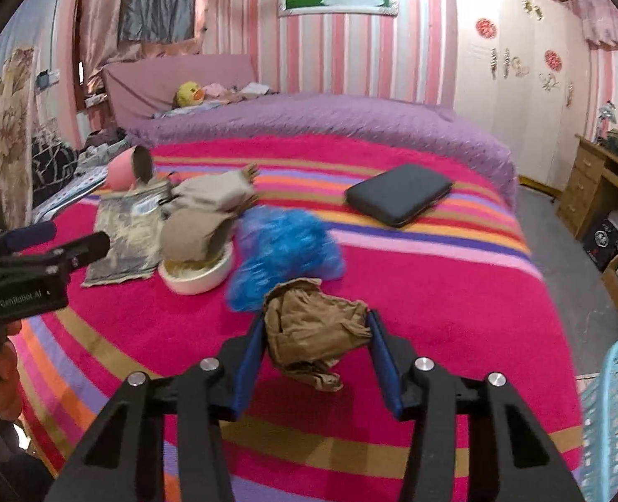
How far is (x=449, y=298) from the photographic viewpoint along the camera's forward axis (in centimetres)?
17.3

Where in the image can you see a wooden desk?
(606,184)

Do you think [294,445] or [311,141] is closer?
[294,445]

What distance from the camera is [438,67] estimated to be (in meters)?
1.95

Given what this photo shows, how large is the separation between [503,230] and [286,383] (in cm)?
28.6

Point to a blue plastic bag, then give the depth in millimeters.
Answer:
(286,250), 165 millimeters

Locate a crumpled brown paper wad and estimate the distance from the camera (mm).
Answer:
(315, 329), 100 mm

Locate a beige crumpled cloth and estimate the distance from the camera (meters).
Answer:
(215, 192), 0.215 meters

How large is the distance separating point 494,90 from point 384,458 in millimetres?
2569

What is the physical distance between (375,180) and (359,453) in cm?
28.5

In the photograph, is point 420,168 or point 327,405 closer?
point 327,405

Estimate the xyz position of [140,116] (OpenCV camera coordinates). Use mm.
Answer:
(-1206, -949, 1344)

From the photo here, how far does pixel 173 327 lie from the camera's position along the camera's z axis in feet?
0.52

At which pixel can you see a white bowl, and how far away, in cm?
[198, 275], 17.4 cm

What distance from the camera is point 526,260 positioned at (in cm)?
20.3

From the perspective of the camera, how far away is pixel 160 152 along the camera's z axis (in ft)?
1.54

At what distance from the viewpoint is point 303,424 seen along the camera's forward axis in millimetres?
112

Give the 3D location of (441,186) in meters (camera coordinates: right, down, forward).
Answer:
(0.171, -0.083, 0.293)

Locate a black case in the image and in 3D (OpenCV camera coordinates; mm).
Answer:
(398,192), at (104, -68, 280)

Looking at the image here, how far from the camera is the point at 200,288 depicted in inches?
6.91

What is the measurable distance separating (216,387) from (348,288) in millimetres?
136

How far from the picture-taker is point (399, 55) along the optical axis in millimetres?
2020

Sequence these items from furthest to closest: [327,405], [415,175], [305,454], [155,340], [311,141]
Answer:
1. [311,141]
2. [415,175]
3. [155,340]
4. [327,405]
5. [305,454]
